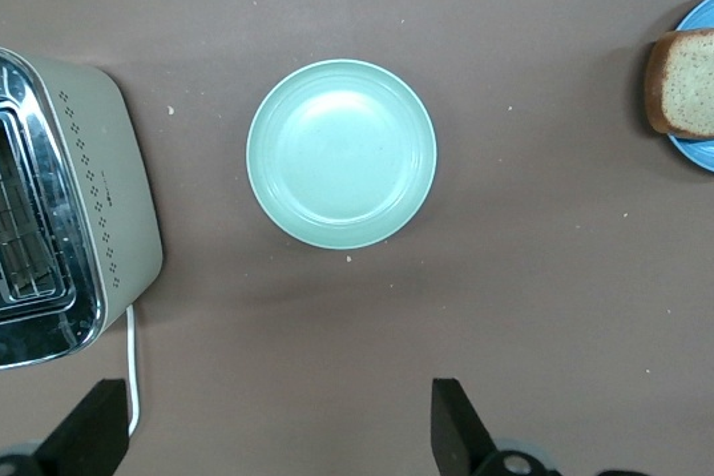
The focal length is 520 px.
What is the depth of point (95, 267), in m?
0.402
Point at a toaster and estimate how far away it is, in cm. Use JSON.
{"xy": [33, 134], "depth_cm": 37.7}
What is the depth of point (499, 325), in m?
0.589
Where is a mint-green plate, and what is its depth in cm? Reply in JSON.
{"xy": [341, 138], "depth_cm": 55.1}
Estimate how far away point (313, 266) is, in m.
0.580
